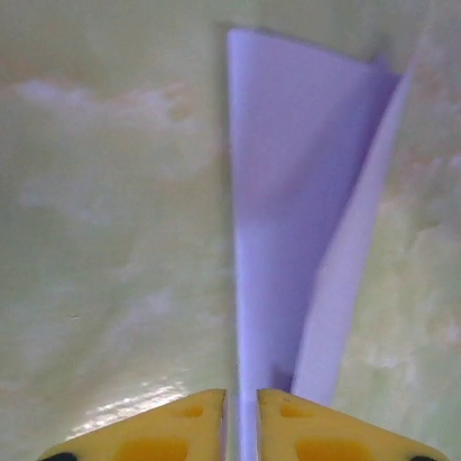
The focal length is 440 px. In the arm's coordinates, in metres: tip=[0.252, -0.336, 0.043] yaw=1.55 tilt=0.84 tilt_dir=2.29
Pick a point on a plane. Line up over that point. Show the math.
Plane: at (293, 190)
Where the gripper would land: (178, 359)
Offset right in the picture ~ 0.039 m
Offset up in the picture ~ 0.049 m
Picture right, in the arm's axes = (cos(yaw), sin(yaw)) = (cos(1.55), sin(1.55)) = (0.021, 1.000)
Picture up, in the arm's axes = (-sin(yaw), cos(yaw)) = (-1.000, 0.021)
Move = offset right * picture right + offset up * picture up = 0.039 * (0.021, 1.000) + 0.049 * (-1.000, 0.021) = (-0.048, 0.040) m
Target = tip + move = (0.252, -0.336) + (-0.048, 0.040) = (0.204, -0.296) m
Distance to move = sqrt((-0.048)**2 + 0.040**2) = 0.062 m
Already lined up (within 0.02 m)? 0.062 >= 0.02, so no
